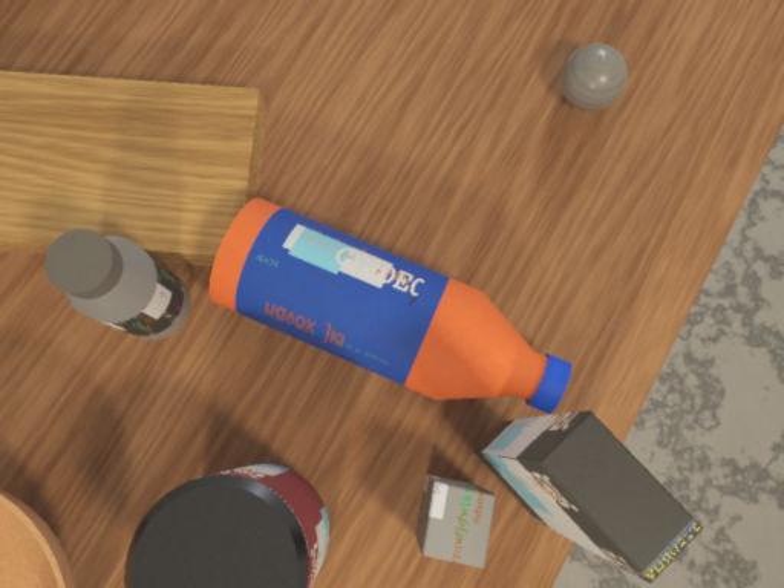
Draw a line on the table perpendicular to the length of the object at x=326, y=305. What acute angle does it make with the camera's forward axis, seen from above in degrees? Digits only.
23
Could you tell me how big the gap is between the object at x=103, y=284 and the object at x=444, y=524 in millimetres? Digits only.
168
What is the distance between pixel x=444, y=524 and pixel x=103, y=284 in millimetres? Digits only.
191
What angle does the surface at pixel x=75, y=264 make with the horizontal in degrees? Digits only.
0
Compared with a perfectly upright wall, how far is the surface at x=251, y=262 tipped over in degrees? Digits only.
75
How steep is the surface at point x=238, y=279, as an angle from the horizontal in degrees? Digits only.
35
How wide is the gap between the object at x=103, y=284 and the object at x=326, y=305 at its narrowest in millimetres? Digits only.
22
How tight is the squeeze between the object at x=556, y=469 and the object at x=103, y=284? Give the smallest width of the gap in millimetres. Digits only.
186
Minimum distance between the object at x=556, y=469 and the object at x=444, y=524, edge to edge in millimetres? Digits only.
11
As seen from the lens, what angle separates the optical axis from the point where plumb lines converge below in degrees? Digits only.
12
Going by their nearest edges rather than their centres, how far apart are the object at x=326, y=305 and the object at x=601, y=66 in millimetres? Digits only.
139
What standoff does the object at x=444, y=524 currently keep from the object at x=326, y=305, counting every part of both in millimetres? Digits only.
40
